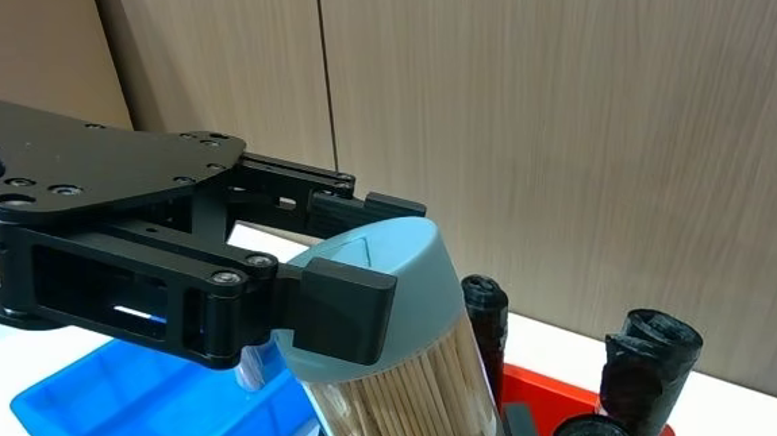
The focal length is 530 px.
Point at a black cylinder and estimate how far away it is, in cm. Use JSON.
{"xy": [652, 355], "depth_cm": 32.4}
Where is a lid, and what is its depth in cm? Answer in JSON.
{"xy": [406, 247], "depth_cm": 12.2}
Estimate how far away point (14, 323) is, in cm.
10.2
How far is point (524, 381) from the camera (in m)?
0.431
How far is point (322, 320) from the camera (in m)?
0.104
